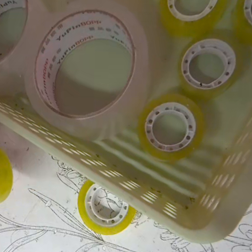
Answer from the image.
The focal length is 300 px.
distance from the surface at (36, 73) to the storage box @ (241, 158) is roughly 15.7cm
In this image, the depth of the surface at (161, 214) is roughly 18.1cm.
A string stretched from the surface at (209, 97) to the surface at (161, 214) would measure 11.8cm.
